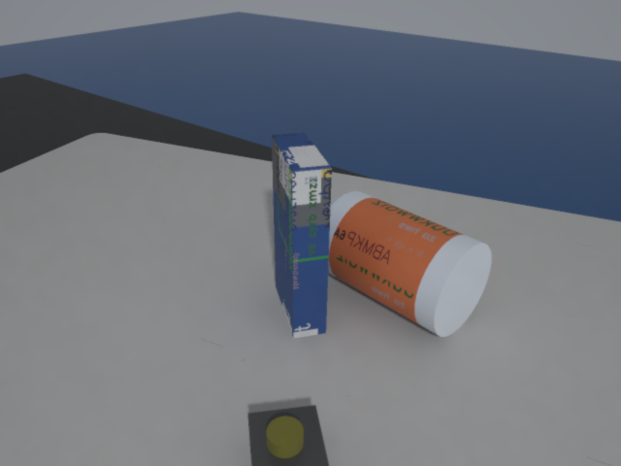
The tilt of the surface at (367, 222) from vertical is 59 deg.
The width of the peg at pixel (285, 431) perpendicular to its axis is 0.7 inches.
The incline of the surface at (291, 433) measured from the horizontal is 0 deg.
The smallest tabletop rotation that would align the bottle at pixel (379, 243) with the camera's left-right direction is 46 deg.
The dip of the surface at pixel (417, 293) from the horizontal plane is 78 deg.
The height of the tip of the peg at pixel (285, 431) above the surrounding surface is 0.3 inches.
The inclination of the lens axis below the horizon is 30 deg.
